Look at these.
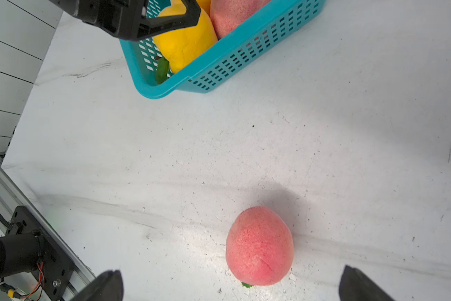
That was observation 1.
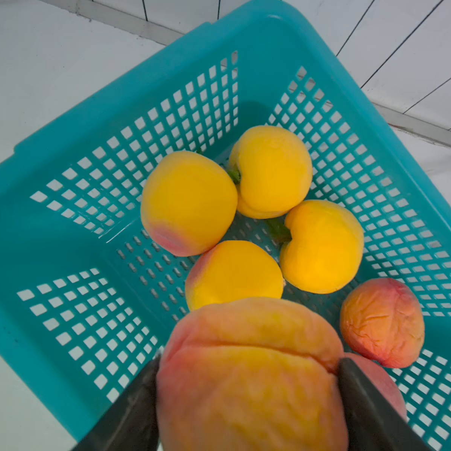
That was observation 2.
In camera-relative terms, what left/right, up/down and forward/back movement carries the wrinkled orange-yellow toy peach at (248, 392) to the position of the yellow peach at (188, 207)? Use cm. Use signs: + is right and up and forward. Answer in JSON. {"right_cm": -4.1, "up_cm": 5.8, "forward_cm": 10.3}
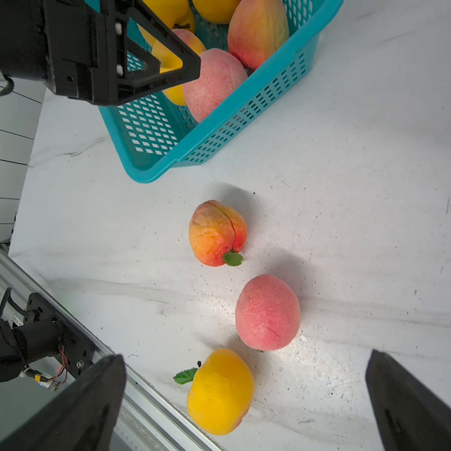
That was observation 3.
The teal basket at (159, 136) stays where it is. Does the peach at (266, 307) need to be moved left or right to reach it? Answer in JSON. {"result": "left"}
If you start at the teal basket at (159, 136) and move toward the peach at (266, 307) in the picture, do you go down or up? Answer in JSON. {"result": "down"}
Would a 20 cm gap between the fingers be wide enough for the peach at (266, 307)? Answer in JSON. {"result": true}
